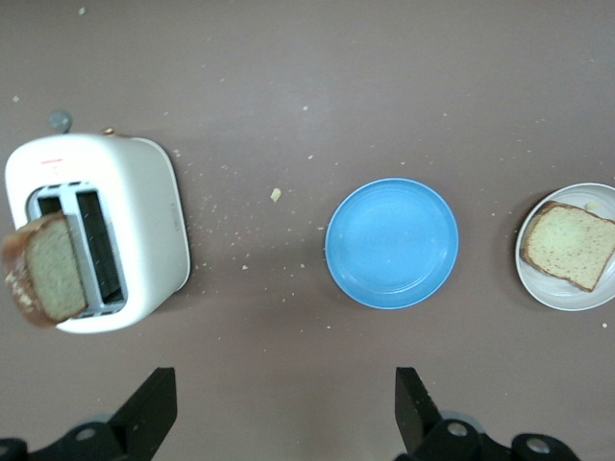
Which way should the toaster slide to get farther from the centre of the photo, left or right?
left
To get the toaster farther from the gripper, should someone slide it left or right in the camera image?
left
